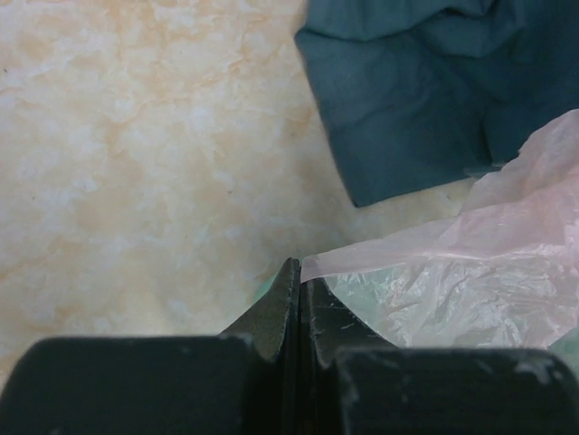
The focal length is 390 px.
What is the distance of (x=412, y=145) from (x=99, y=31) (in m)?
0.374

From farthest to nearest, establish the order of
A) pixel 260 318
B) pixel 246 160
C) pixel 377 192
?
pixel 377 192 > pixel 246 160 > pixel 260 318

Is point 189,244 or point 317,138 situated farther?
point 317,138

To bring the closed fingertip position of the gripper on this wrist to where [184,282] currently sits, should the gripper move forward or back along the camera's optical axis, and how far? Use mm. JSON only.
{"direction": "forward", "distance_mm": 232}

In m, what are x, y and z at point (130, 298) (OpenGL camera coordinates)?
(-0.146, -0.075, -0.364)

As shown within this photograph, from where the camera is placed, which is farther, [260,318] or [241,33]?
[241,33]

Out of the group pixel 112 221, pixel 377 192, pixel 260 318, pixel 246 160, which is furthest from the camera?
pixel 377 192

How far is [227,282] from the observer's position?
39.5 cm

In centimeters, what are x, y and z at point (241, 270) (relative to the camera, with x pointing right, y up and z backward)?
(-4.9, -5.4, -40.2)

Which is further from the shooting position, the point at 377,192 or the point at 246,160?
the point at 377,192

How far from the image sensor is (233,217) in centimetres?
40.8

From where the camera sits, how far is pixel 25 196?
349 millimetres

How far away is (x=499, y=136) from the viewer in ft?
1.610

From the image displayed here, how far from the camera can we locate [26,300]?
1.105 feet

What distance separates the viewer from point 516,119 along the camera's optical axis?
47.6 cm

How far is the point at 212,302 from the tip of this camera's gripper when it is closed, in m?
0.259

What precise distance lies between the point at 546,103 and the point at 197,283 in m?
0.425

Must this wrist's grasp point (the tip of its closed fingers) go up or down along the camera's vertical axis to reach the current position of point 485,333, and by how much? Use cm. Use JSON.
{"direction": "down", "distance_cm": 3.2}

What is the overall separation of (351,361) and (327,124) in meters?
0.445

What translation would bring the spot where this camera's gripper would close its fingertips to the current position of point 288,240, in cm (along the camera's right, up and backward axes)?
(-0.6, -0.5, -27.4)

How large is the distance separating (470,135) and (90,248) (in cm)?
48.2

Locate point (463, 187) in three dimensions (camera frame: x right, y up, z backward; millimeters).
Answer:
(234, 41, -517)

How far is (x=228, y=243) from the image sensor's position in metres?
0.402

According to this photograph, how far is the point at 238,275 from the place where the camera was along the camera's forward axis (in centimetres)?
40.0

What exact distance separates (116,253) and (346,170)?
0.260 meters

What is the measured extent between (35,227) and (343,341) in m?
0.358

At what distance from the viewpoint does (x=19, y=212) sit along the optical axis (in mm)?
345
